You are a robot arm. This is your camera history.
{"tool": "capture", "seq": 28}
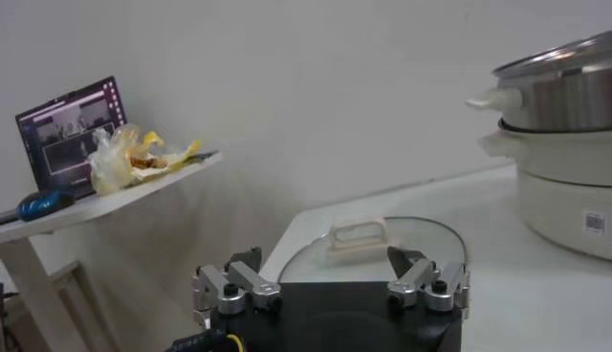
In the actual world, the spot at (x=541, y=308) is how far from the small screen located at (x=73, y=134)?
Approximately 105.7 centimetres

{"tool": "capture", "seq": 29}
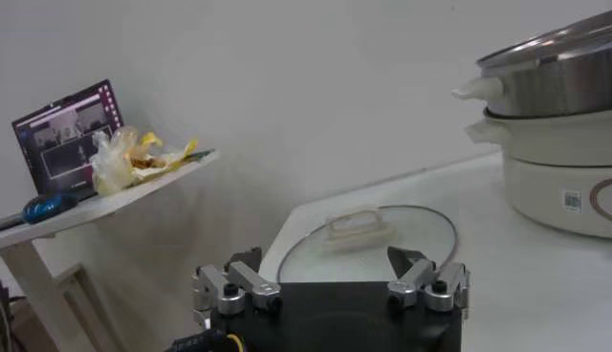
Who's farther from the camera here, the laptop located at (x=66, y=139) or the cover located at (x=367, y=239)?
The laptop

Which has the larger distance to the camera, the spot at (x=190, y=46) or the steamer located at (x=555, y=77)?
The spot at (x=190, y=46)

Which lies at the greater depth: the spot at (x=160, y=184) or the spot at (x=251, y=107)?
The spot at (x=251, y=107)

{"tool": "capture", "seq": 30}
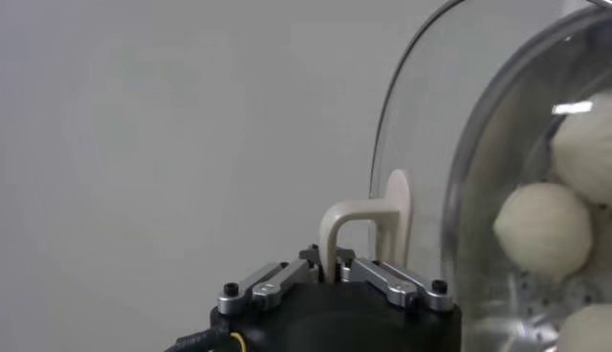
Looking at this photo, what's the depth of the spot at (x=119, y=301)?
Approximately 55.1 centimetres

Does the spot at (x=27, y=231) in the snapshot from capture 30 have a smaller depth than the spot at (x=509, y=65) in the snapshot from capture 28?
No

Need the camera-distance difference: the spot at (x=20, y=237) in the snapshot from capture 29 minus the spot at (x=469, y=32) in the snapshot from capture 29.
Approximately -16.0 centimetres

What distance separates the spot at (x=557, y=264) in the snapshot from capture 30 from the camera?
Approximately 25.8 centimetres

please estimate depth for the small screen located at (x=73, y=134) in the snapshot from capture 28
Approximately 85.4 centimetres

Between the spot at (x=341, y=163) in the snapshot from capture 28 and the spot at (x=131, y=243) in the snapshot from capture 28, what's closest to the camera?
The spot at (x=341, y=163) in the snapshot from capture 28

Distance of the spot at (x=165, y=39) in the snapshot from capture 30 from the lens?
Approximately 50.3 centimetres

